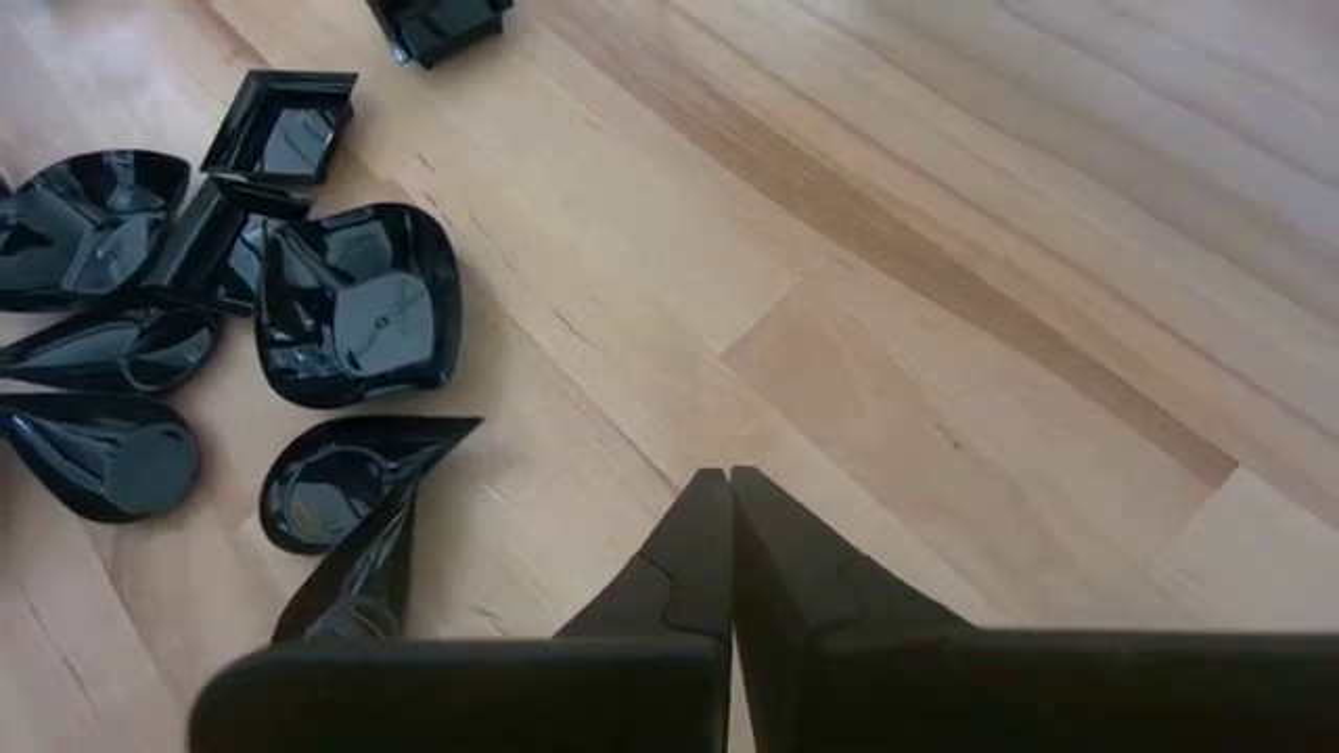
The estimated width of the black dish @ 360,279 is 8 centimeters.
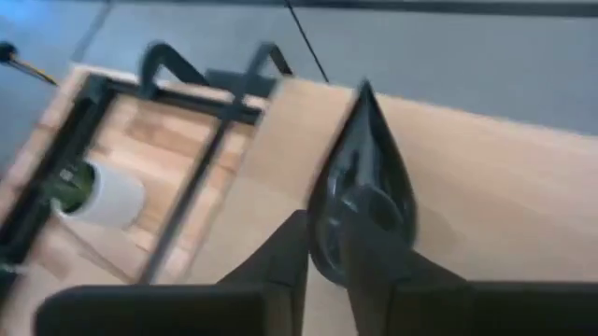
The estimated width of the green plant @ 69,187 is 6 centimeters.
